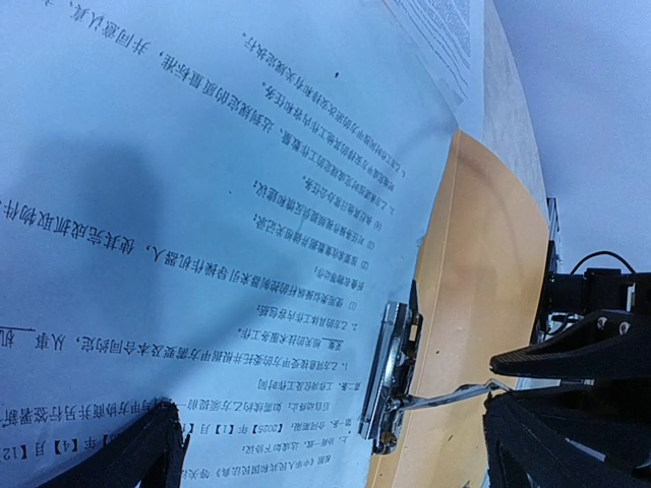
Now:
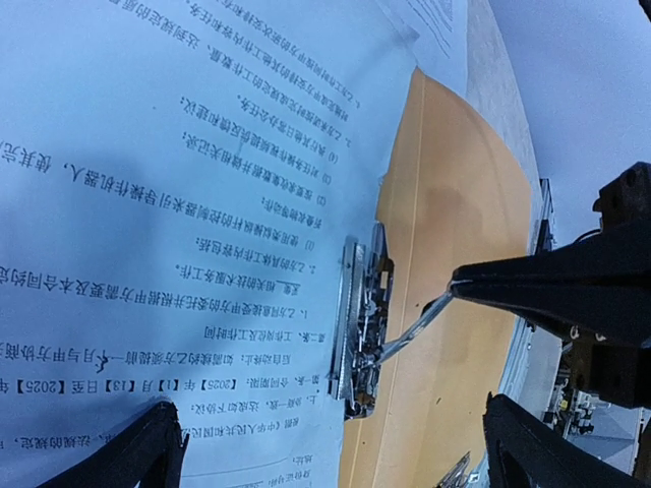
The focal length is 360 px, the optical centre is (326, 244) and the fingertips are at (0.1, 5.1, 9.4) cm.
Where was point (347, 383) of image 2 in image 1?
[376, 424]
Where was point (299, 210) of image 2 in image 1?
[345, 276]
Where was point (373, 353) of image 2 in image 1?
[400, 399]
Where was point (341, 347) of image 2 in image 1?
[375, 395]
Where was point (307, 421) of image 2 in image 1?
[338, 458]
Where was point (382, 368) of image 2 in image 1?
[406, 412]
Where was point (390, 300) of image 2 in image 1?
[417, 352]
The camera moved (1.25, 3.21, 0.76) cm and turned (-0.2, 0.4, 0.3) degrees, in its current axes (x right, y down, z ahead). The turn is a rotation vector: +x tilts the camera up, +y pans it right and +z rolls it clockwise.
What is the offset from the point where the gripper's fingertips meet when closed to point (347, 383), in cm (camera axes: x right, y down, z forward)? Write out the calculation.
Same point in image 1: (376, 424)
Lens distortion: too large to triangulate
Depth ≈ 14.8 cm
Right of the camera ≈ 0.9 cm
Down from the camera ≈ 6.0 cm
Offset = (right, down, depth) - fingertips = (0.9, 6.0, 14.8) - (0.1, 5.1, 9.4) = (0.8, 0.9, 5.4) cm
Between the fingers? no
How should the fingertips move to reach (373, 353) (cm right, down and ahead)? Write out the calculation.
Same point in image 1: (400, 399)
Lens distortion: too large to triangulate
Depth ≈ 15.5 cm
Right of the camera = (x - centre x) · depth / focal length = (373 - 326) · 15.5 / 360 = 2.0 cm
Down from the camera = (y - centre y) · depth / focal length = (353 - 244) · 15.5 / 360 = 4.7 cm
Offset = (right, down, depth) - fingertips = (2.0, 4.7, 15.5) - (0.1, 5.1, 9.4) = (1.9, -0.4, 6.1) cm
Between the fingers? no
